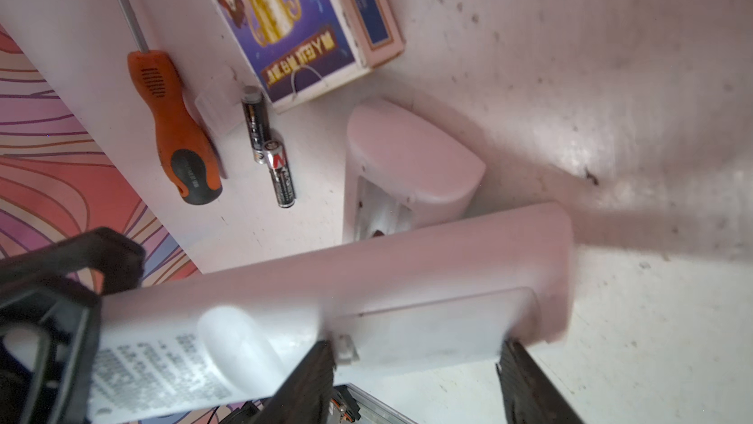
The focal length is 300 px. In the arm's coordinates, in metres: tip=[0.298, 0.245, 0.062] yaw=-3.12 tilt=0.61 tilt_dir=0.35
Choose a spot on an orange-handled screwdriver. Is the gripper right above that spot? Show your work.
Orange-handled screwdriver: pixel (187, 157)
Going straight down, the gripper lands at: (413, 357)
Gap right in the picture: about -0.201 m
Gap up in the picture: about -0.016 m (as if seen from straight overhead; perspective puts the point's pixel above the landing spot)
Picture right, in the arm's axes = (cos(yaw), sin(yaw)) = (cos(-3.12), sin(-3.12)) = (-1.000, -0.022)
Picture up, in the arm's axes = (-sin(yaw), cos(yaw)) = (0.022, -1.000)
Move = gap right * picture right + gap up * picture up = -0.201 * (-1.000, -0.022) + (-0.016) * (0.022, -1.000) = (0.201, 0.020) m
New position = tip + move = (0.298, 0.245) + (0.201, 0.020) = (0.499, 0.265) m
Length of the move = sqrt(0.201^2 + 0.020^2) = 0.202 m
Lined up (within 0.02 m)? 0.202 >= 0.02, so no
